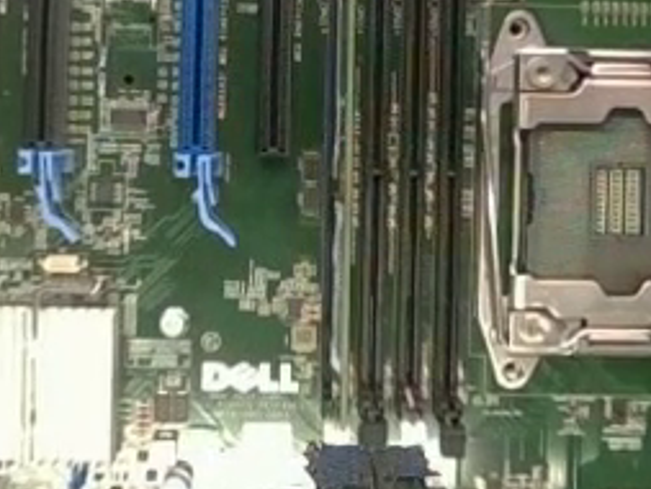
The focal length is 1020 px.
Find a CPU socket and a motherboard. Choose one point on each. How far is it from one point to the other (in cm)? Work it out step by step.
CPU socket: at (616, 207), depth ≈ 28.2 cm
Motherboard: at (358, 57), depth ≈ 28.2 cm
Gap in the image plane ≈ 8.3 cm
Depth gap = 28.2 - 28.2 = 0.0 cm
Distance = √(gap in the image plane² + depth gap²) = √(8.3² + 0.0²) = 8.3 cm
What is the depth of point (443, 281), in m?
0.281
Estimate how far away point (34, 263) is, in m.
0.279
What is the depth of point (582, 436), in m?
0.282
